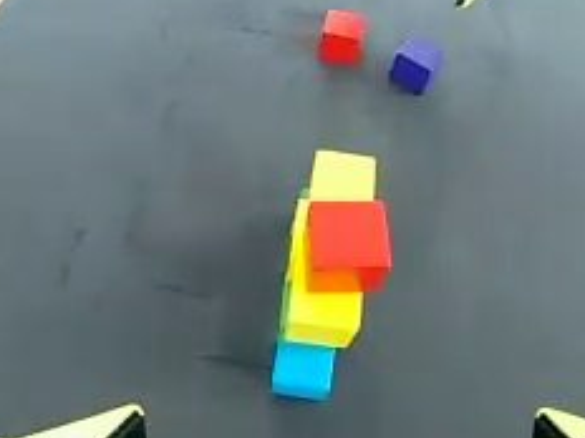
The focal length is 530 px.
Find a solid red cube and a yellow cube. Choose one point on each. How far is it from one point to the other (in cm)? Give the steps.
Solid red cube: at (349, 235), depth ~ 21.4 cm
Yellow cube: at (344, 174), depth ~ 26.2 cm
Gap in the image plane ~ 2.9 cm
Depth gap = 26.2 - 21.4 = 4.8 cm
Distance = sqrt(gap in the image plane**2 + depth gap**2) = sqrt(2.9**2 + 4.8**2) = 5.6 cm
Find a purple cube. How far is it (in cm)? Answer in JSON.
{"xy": [417, 61], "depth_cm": 39.3}
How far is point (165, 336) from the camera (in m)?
0.295
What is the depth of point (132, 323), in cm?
29.5
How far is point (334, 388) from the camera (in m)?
0.297
